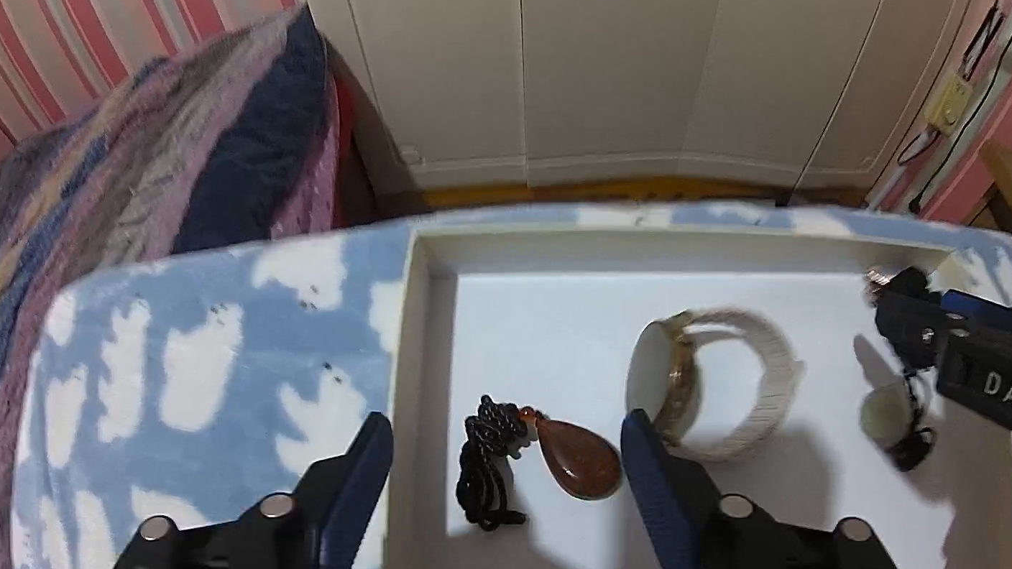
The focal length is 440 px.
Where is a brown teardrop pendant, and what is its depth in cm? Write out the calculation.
Pixel: (580, 462)
Edges: (547, 465), (599, 435)
Apparent size = √((599 - 547)² + (465 - 435)²) = 60 px
Physical size ≈ 2.3 cm
Depth = focal length · physical size / apparent size = 440 · 2.3 / 60 = 16.9 cm
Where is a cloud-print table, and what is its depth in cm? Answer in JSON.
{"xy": [166, 368], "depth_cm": 18.5}
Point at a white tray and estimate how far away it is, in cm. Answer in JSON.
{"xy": [425, 368], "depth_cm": 18.1}
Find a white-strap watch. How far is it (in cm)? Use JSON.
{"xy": [710, 386], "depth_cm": 17.6}
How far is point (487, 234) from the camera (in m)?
0.180
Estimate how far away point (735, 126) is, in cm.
91.9
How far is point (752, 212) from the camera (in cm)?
22.7
